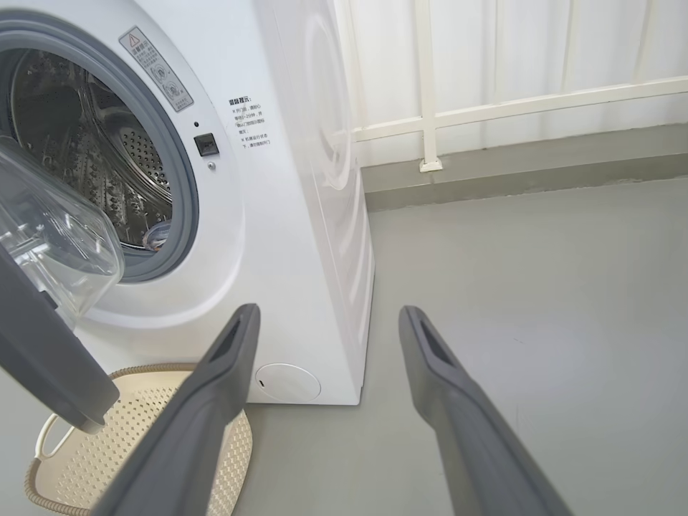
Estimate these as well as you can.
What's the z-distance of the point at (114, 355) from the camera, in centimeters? ~57.0 centimeters
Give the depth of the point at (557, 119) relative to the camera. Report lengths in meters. ~1.158 meters
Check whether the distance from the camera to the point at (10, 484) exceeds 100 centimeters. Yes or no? No
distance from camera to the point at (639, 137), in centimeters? ~110.2 centimeters
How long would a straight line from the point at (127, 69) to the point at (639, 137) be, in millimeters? ~1380 millimeters
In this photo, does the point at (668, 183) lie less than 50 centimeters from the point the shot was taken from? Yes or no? No
